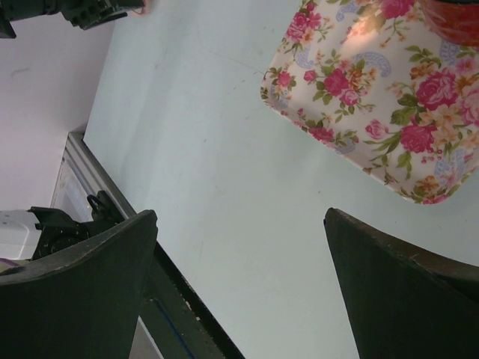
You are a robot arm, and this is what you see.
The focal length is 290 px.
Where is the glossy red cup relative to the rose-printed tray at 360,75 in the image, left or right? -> right
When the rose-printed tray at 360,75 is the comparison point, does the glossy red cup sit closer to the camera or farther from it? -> closer
